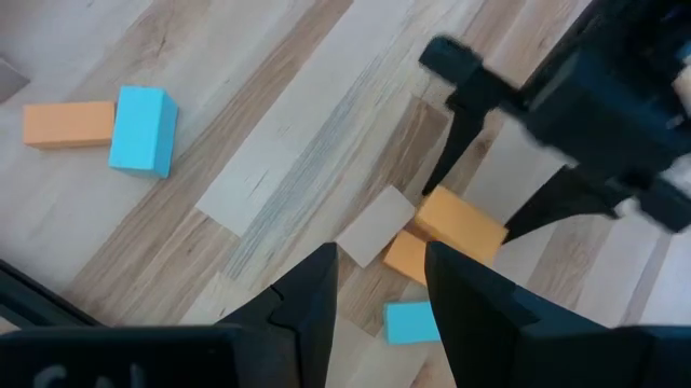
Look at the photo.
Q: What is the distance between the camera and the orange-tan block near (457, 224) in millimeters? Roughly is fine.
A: 253
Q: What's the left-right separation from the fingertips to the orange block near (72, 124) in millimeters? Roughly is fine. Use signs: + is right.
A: -212
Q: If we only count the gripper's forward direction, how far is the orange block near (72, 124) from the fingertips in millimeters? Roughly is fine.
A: 159
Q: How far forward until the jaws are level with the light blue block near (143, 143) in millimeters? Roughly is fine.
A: 146
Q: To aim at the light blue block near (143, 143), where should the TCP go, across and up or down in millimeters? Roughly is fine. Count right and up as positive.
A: [-156, 8]
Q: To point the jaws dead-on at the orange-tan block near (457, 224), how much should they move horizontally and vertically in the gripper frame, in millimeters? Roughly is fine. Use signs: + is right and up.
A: [68, -49]
